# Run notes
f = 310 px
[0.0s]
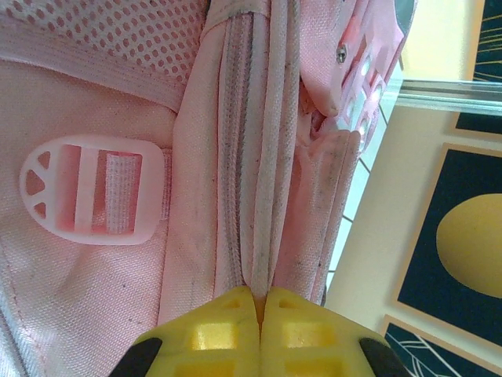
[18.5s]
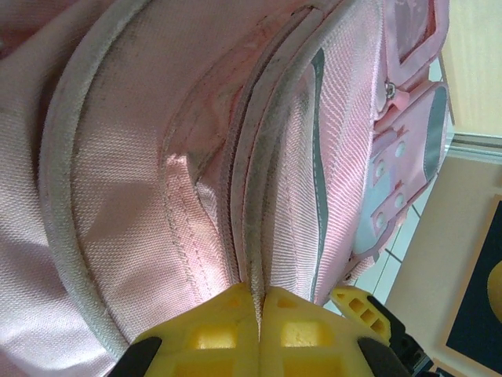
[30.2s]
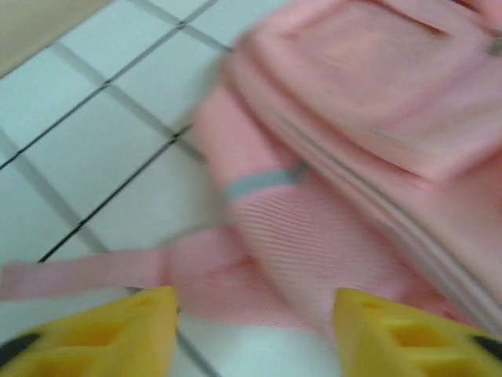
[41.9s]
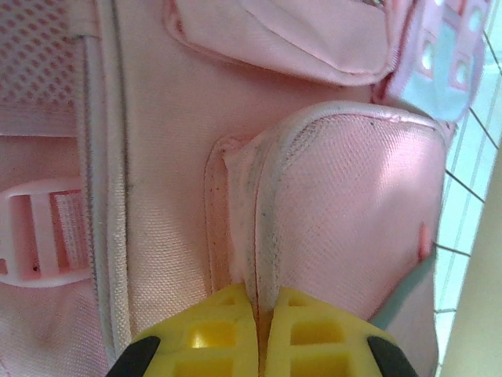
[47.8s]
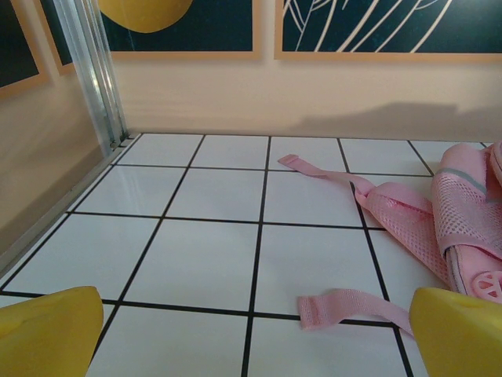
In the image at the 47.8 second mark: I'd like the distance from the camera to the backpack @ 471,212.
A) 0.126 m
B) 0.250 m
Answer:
B) 0.250 m
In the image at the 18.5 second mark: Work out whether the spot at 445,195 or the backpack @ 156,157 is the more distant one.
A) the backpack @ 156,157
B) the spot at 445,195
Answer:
B) the spot at 445,195
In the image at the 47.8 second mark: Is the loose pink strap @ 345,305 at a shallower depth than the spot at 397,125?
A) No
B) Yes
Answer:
B) Yes
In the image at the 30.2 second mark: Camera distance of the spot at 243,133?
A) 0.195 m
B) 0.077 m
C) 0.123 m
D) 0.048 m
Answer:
A) 0.195 m
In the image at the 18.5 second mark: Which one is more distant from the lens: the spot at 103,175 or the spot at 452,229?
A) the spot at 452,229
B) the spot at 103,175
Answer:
A) the spot at 452,229
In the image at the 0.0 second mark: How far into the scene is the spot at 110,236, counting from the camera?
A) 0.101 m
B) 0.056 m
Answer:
A) 0.101 m
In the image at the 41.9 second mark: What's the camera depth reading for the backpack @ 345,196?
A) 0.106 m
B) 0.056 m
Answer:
A) 0.106 m
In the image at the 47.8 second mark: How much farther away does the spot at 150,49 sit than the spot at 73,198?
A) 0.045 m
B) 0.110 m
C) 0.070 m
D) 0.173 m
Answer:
B) 0.110 m
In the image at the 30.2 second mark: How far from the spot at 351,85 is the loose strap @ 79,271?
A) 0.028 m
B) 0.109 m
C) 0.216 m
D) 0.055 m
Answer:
C) 0.216 m
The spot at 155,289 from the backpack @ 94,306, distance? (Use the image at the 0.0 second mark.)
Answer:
0.022 m.
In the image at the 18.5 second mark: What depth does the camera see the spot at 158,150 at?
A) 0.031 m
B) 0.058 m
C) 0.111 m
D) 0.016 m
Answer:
C) 0.111 m
